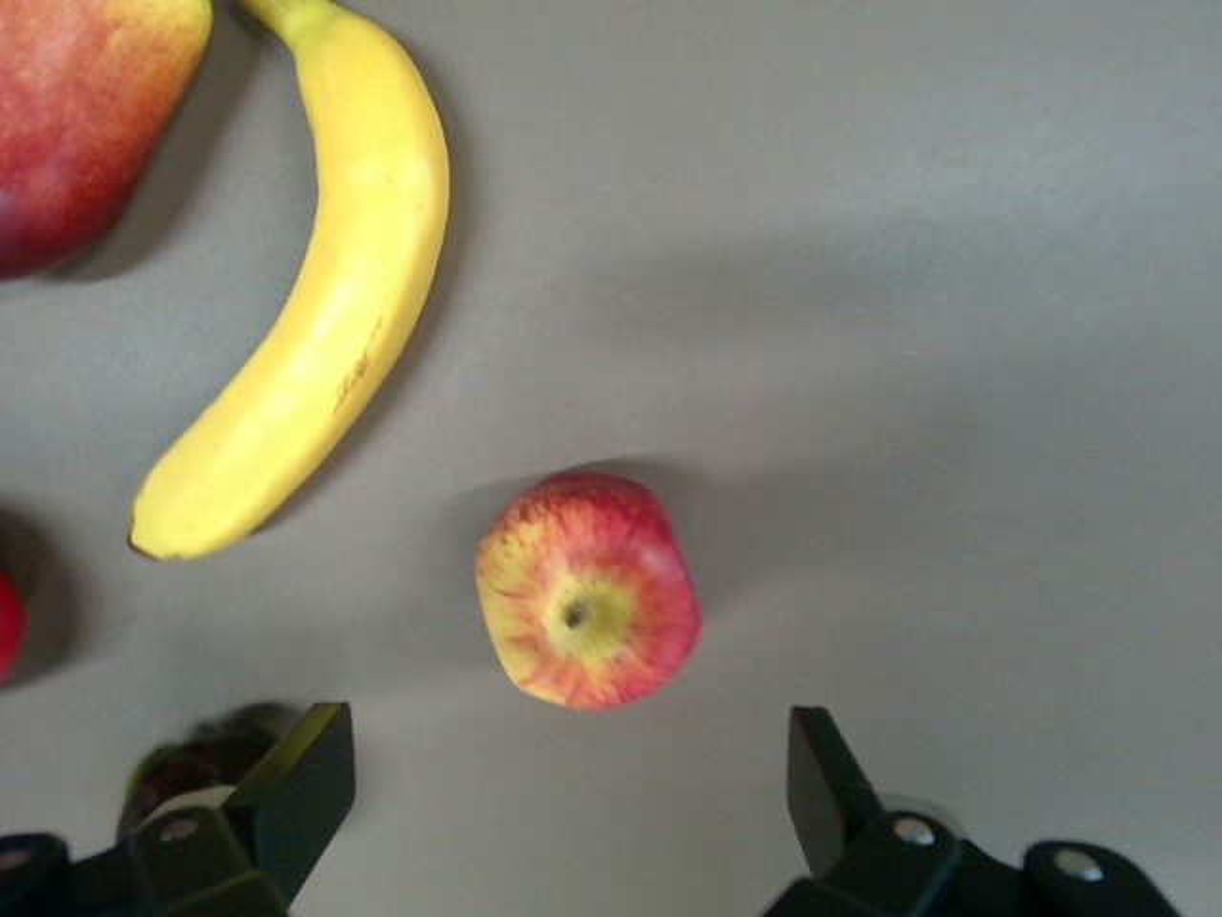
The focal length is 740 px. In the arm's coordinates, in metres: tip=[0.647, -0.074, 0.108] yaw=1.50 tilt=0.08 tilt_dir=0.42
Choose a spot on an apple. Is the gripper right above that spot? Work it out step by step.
Apple: pixel (587, 593)
Going straight down, the gripper lands at: (574, 651)
Offset right in the picture ≈ 0.004 m
Offset up in the picture ≈ 0.017 m
Picture right, in the arm's axes = (cos(yaw), sin(yaw)) = (cos(1.50), sin(1.50)) = (0.071, 0.997)
Picture up, in the arm's axes = (-sin(yaw), cos(yaw)) = (-0.997, 0.071)
Move = offset right * picture right + offset up * picture up = 0.004 * (0.071, 0.997) + 0.017 * (-0.997, 0.071) = (-0.017, 0.005) m
Goal = tip + move = (0.647, -0.074) + (-0.017, 0.005) = (0.630, -0.069) m
Length of the move = sqrt((-0.017)^2 + 0.005^2) = 0.018 m
Lined up (within 0.02 m)? 0.018 < 0.02, so yes
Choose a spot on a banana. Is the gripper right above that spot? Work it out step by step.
Banana: pixel (316, 323)
Going straight down, the gripper lands at: (574, 651)
Offset right in the picture ≈ -0.074 m
Offset up in the picture ≈ 0.097 m
Picture right, in the arm's axes = (cos(yaw), sin(yaw)) = (cos(1.50), sin(1.50)) = (0.071, 0.997)
Picture up, in the arm's axes = (-sin(yaw), cos(yaw)) = (-0.997, 0.071)
Move = offset right * picture right + offset up * picture up = -0.074 * (0.071, 0.997) + 0.097 * (-0.997, 0.071) = (-0.102, -0.067) m
Goal = tip + move = (0.647, -0.074) + (-0.102, -0.067) = (0.545, -0.141) m
Length of the move = sqrt((-0.102)^2 + (-0.067)^2) = 0.122 m
Lined up (within 0.02 m)? 0.122 >= 0.02, so no
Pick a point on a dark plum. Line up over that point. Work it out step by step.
Dark plum: pixel (174, 768)
Going straight down, the gripper lands at: (574, 651)
Offset right in the picture ≈ -0.137 m
Offset up in the picture ≈ -0.049 m
Picture right, in the arm's axes = (cos(yaw), sin(yaw)) = (cos(1.50), sin(1.50)) = (0.071, 0.997)
Picture up, in the arm's axes = (-sin(yaw), cos(yaw)) = (-0.997, 0.071)
Move = offset right * picture right + offset up * picture up = -0.137 * (0.071, 0.997) + (-0.049) * (-0.997, 0.071) = (0.039, -0.140) m
Goal = tip + move = (0.647, -0.074) + (0.039, -0.140) = (0.686, -0.214) m
Length of the move = sqrt(0.039^2 + (-0.140)^2) = 0.145 m
Lined up before the move (within 0.02 m)? 0.145 >= 0.02, so no
